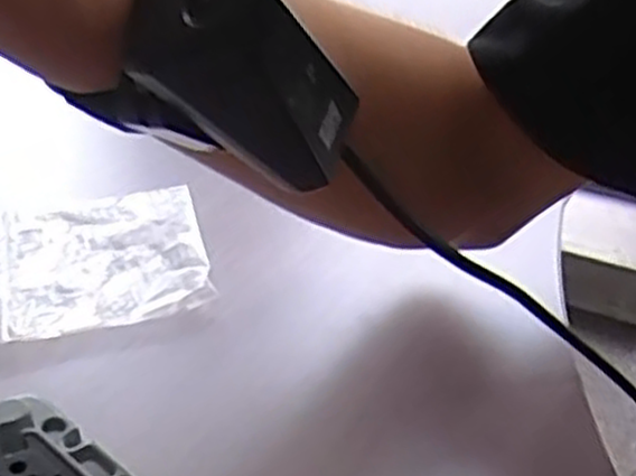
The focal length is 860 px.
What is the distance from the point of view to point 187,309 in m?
0.374

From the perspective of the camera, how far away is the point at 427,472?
312mm

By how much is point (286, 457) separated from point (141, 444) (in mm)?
54

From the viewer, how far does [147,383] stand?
0.346 m

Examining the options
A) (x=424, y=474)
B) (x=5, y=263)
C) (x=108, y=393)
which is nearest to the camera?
(x=424, y=474)

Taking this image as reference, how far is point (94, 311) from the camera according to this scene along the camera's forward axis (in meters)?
0.373

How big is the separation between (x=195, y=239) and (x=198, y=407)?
10.3 centimetres

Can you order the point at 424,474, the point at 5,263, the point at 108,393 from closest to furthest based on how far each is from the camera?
the point at 424,474
the point at 108,393
the point at 5,263

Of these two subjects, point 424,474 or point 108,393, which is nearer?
point 424,474

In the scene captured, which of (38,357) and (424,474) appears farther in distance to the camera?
(38,357)

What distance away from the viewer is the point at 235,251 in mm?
416

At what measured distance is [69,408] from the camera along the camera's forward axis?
1.102 ft

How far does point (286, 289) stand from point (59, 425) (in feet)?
0.472

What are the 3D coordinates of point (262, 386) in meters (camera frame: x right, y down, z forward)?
(-0.022, 0.060, 0.343)

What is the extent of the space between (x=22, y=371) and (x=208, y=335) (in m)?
0.076

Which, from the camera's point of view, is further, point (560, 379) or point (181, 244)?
point (181, 244)

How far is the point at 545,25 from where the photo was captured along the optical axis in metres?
0.311

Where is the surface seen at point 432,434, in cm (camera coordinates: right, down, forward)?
(4.4, 7.5, 32.7)

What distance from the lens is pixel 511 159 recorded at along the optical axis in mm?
327

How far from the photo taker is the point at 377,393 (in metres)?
0.343

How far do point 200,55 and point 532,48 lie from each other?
0.157 meters

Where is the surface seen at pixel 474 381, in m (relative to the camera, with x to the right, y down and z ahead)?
(0.063, 0.058, 0.348)

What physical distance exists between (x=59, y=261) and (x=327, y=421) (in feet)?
0.500
